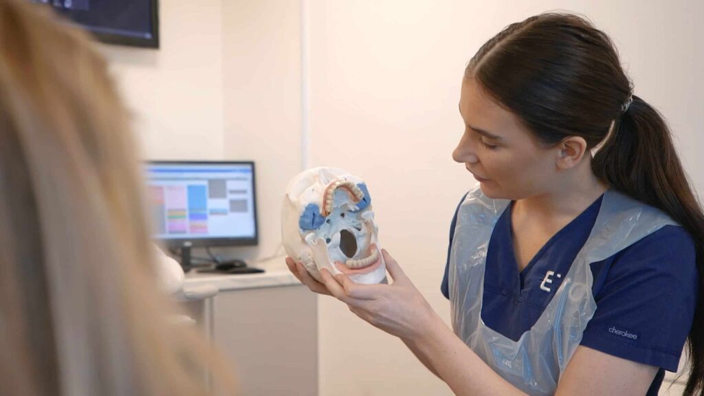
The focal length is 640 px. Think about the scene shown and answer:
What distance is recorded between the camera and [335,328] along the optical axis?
3.02m

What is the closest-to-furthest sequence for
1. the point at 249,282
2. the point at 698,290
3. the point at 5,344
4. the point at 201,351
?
the point at 5,344
the point at 201,351
the point at 698,290
the point at 249,282

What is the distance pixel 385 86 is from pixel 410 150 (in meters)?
0.30

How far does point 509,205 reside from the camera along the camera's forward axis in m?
1.62

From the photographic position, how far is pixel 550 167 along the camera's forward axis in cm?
134

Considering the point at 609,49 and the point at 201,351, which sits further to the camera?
the point at 609,49

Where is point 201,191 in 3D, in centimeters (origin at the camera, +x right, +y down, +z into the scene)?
(-73, -3, 310)

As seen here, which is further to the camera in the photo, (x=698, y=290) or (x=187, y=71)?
(x=187, y=71)

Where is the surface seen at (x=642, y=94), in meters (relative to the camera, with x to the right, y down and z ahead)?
(0.85, -0.30, 1.88)

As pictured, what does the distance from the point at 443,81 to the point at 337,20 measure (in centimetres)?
68

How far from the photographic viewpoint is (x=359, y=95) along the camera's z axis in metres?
2.79

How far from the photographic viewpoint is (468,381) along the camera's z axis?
128cm

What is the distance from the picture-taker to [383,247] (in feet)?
9.04

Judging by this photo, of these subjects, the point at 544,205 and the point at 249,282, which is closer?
the point at 544,205

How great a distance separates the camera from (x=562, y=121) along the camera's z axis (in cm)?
127

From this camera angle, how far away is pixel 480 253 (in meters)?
1.57

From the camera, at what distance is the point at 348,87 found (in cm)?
284

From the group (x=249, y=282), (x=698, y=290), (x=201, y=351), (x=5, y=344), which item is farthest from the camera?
(x=249, y=282)

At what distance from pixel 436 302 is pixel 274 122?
124cm

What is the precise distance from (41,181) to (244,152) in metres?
2.93

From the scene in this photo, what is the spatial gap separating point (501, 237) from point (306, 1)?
1.81m

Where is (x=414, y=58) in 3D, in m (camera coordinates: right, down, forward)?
(0.25, -0.55, 2.54)

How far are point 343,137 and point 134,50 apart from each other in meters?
1.15
